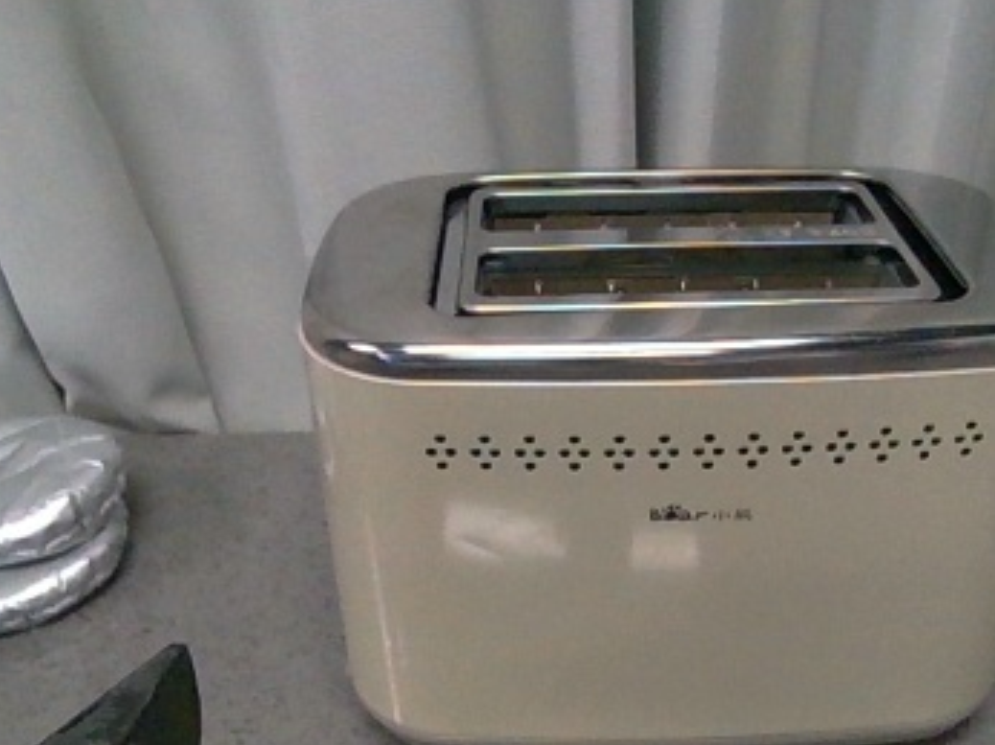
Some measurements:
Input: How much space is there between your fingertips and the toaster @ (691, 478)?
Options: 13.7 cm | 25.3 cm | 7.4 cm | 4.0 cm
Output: 25.3 cm
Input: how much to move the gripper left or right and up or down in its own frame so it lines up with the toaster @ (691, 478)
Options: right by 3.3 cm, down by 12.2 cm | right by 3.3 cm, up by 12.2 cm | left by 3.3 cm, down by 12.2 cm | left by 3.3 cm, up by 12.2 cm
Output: right by 3.3 cm, down by 12.2 cm
